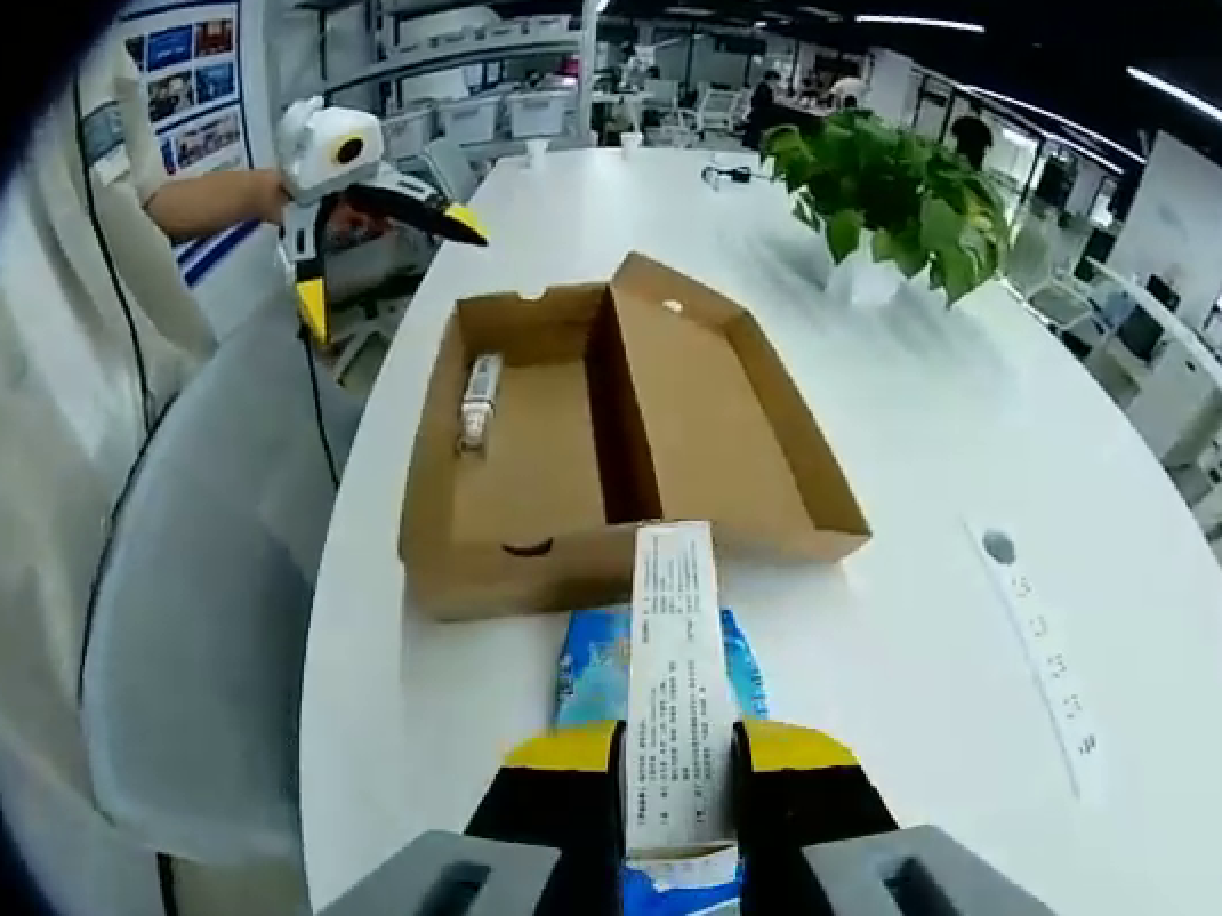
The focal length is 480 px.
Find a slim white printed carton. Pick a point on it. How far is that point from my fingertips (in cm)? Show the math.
Where the fingertips would meet: at (721, 706), depth ≈ 12.8 cm
Slim white printed carton: at (674, 656), depth ≈ 12.9 cm
Ahead = object depth - fingertip depth = 12.9 - 12.8 = 0.1 cm
Right of the fingertips ≈ -1.3 cm
Down from the fingertips ≈ -1.5 cm
Straight-line distance = sqrt(ahead^2 + right^2 + down^2) = sqrt(0.1^2 + (-1.3)^2 + (-1.5)^2) = 2.0 cm
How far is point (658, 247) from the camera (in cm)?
70.2
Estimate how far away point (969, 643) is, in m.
0.32
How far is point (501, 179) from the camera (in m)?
1.01
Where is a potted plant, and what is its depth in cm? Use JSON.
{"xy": [896, 188], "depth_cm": 45.6}
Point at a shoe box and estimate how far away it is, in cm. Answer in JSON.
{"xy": [608, 439], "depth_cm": 41.5}
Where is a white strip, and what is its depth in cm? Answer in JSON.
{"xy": [1044, 645], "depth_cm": 32.3}
